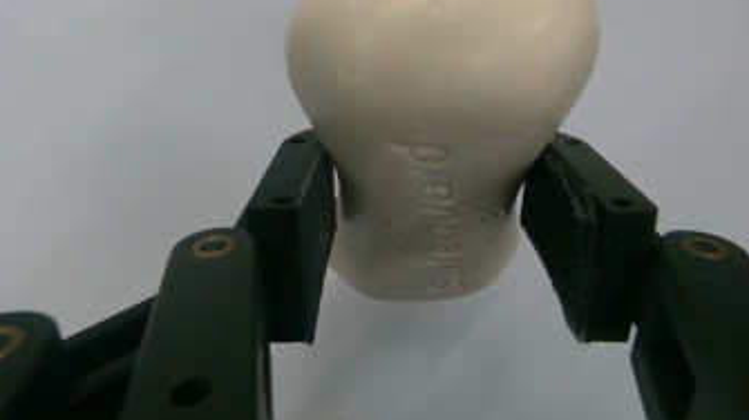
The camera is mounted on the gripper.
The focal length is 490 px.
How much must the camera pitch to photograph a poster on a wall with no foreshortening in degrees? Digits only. 79
